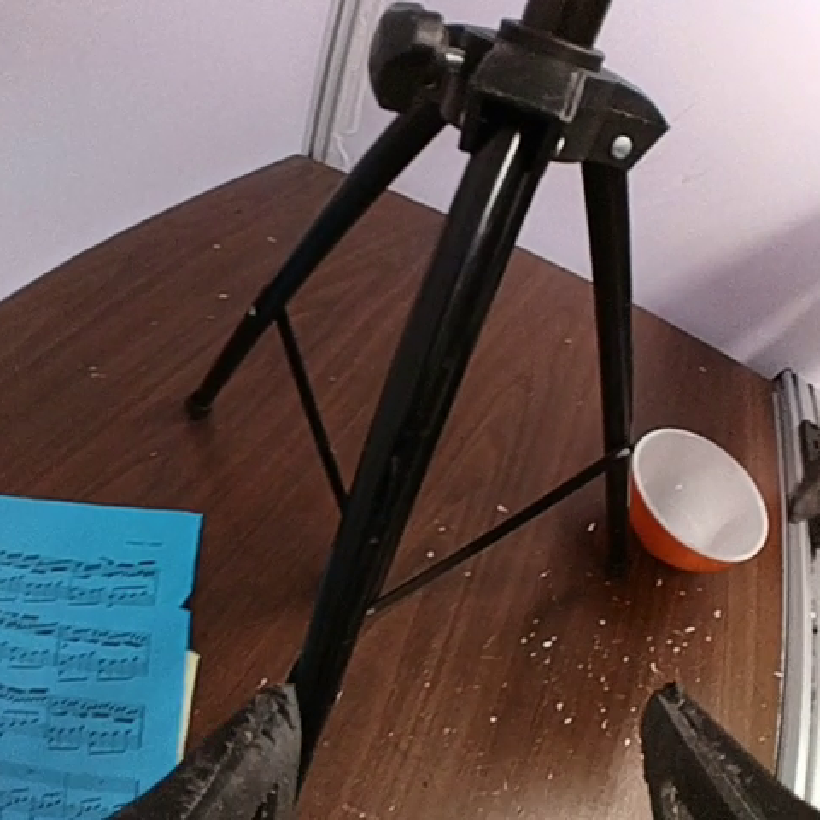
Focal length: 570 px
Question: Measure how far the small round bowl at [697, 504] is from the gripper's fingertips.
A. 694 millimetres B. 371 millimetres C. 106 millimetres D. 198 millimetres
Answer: B

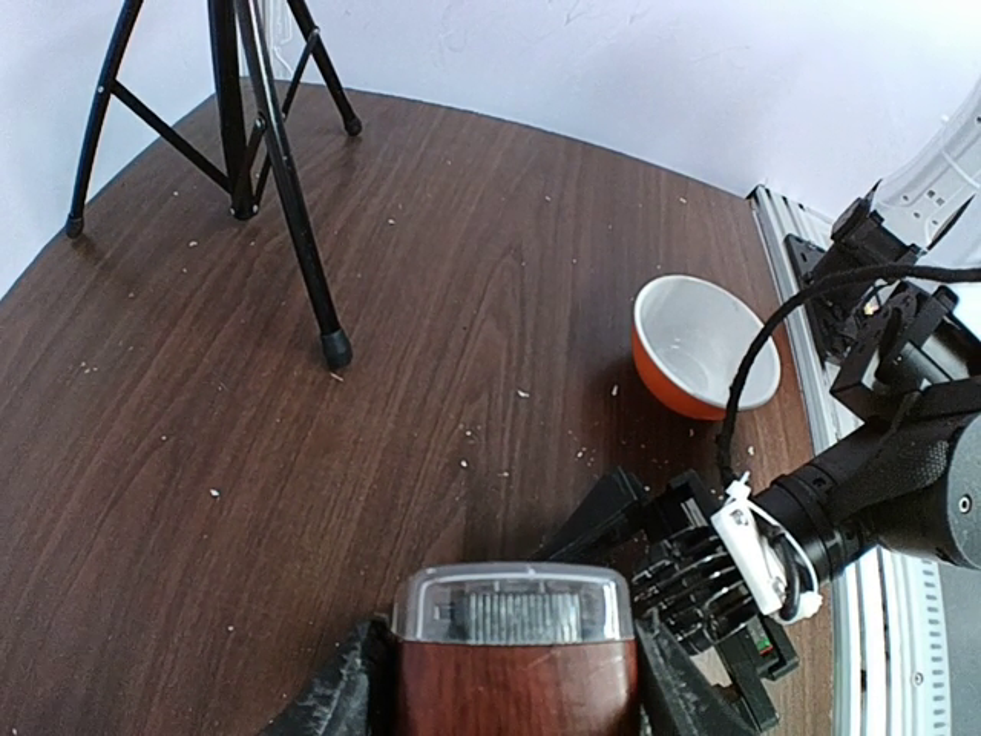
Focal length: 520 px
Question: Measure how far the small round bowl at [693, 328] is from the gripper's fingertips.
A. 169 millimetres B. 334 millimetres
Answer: B

